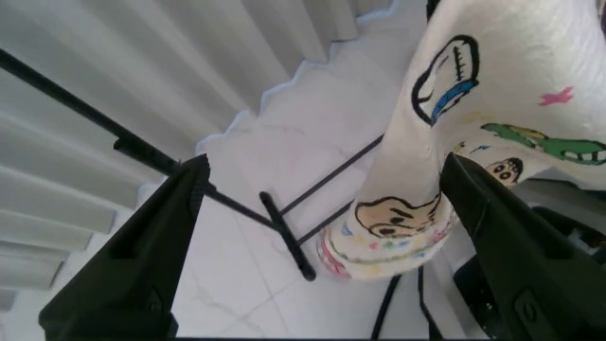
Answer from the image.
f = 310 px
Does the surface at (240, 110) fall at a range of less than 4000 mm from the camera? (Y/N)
Y
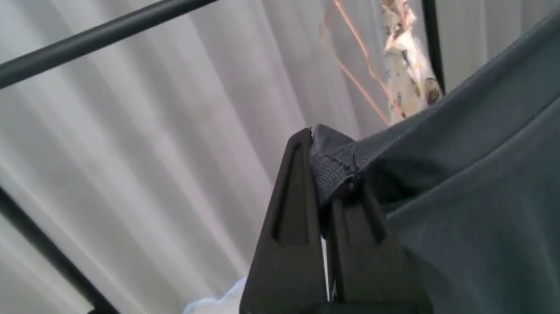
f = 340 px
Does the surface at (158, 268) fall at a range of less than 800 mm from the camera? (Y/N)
N
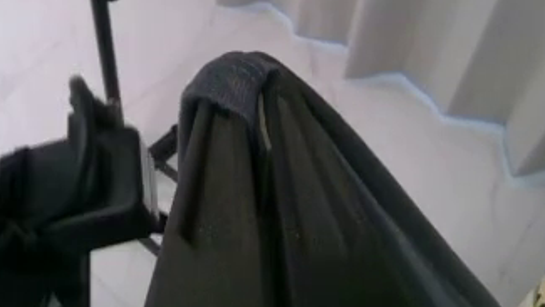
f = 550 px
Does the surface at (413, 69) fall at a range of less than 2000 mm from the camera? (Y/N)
Y
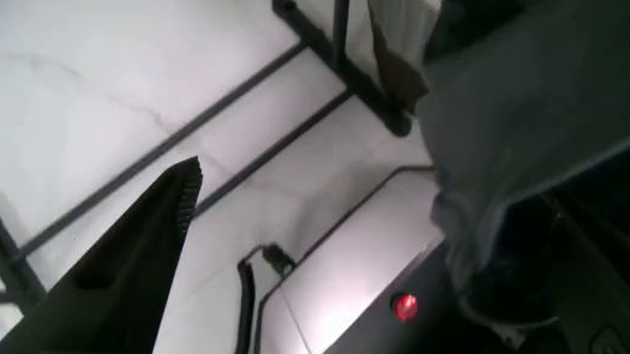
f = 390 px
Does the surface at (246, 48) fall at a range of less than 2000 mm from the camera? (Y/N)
Y
